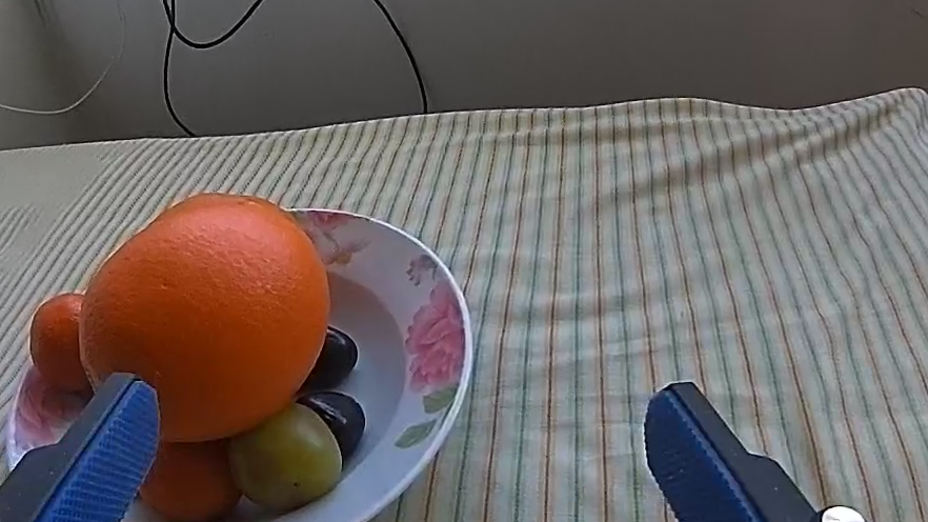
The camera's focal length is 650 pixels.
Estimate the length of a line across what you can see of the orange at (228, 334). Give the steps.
True size: about 6.4 cm
Opposite edges: (131, 237), (291, 397)
Size in the image = sqrt((291 - 131)^2 + (397 - 237)^2) = 226 px
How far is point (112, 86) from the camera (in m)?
0.665
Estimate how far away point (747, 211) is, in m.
0.273
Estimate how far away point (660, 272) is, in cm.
25.8
